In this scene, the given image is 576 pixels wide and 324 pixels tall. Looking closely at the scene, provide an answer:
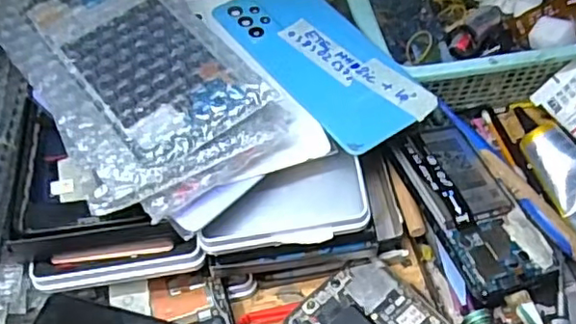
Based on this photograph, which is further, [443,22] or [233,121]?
[443,22]

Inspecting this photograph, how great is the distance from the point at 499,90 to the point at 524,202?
0.098m

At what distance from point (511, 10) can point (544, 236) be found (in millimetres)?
195

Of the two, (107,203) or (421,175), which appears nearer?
(107,203)

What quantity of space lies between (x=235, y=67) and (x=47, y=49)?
0.107 m

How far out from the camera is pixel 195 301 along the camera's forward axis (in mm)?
379

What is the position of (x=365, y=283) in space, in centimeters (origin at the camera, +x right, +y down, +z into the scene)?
(4.9, 7.7, 37.4)

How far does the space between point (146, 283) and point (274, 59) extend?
0.536ft

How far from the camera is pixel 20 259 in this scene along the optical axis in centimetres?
35.7

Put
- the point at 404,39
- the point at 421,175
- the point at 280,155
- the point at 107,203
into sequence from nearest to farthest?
the point at 107,203 → the point at 280,155 → the point at 421,175 → the point at 404,39

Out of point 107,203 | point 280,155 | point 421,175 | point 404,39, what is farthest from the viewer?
point 404,39

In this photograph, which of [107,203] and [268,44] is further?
[268,44]

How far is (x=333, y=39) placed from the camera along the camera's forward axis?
0.405 meters

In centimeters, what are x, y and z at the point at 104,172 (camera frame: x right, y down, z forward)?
(-9.1, 0.5, 30.9)

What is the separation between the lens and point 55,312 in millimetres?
354

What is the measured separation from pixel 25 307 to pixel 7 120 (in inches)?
4.54

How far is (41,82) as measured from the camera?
13.35 inches

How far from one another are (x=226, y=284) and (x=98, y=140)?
12.8 cm

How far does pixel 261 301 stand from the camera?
397 millimetres

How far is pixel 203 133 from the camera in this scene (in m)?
0.316

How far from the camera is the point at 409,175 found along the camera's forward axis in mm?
393

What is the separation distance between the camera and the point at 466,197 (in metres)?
0.388

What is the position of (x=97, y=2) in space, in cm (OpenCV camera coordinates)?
(-11.2, -9.4, 37.3)
